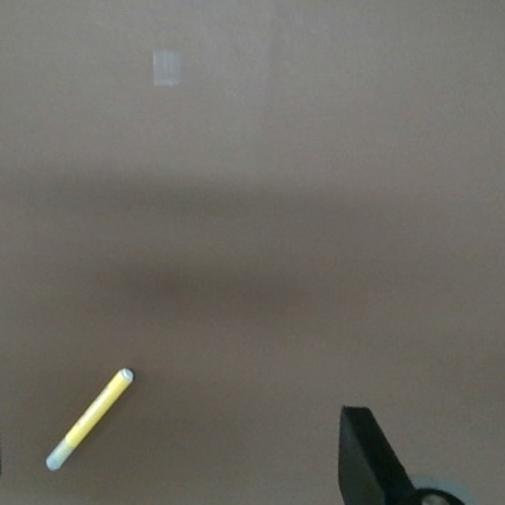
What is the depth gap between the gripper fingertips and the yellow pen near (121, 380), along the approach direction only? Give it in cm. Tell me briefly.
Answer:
Still 39.0 cm.
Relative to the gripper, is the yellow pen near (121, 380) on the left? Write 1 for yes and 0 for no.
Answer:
1
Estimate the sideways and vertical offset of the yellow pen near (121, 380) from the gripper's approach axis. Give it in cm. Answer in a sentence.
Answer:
Move the gripper 7.5 cm to the left and 15.0 cm down.
